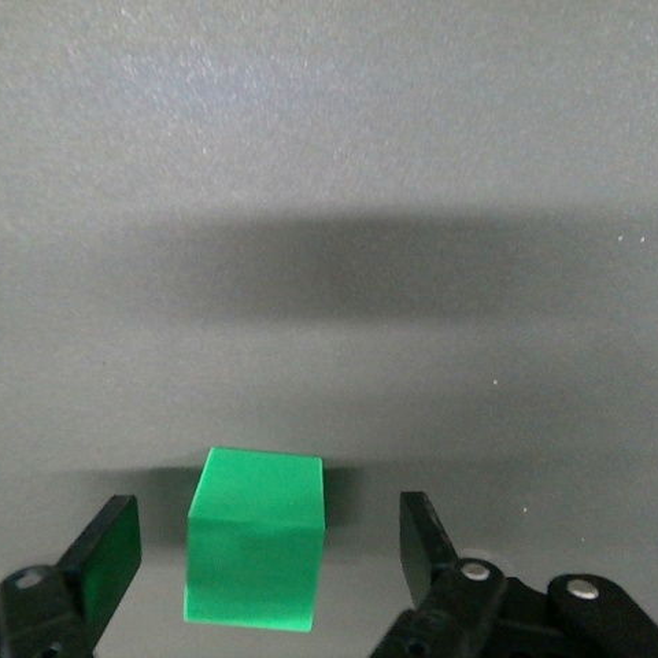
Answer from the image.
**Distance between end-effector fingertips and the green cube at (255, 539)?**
Something like 1.3 in.

